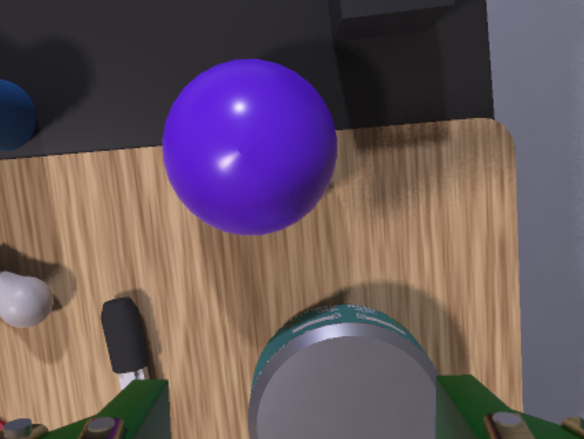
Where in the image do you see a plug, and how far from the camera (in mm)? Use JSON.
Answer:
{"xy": [125, 339], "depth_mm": 231}

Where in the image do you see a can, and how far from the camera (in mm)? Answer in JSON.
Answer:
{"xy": [344, 409], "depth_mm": 213}

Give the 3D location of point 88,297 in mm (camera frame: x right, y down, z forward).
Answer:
(-95, 36, 242)

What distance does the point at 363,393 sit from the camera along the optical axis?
0.212m

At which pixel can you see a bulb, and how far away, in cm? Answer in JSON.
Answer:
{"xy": [8, 292], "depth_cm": 22.1}

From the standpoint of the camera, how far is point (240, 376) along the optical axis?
24.8 cm

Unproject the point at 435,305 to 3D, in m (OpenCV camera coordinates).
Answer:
(0.067, 0.040, 0.244)

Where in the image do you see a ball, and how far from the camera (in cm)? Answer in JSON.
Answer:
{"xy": [250, 147], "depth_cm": 16.7}

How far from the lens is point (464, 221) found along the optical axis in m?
0.239

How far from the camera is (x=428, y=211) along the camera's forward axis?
0.781ft

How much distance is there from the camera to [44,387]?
247 millimetres

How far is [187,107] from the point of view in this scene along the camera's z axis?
0.176 metres

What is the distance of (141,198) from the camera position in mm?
236

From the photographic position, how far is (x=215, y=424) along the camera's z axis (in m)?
0.251
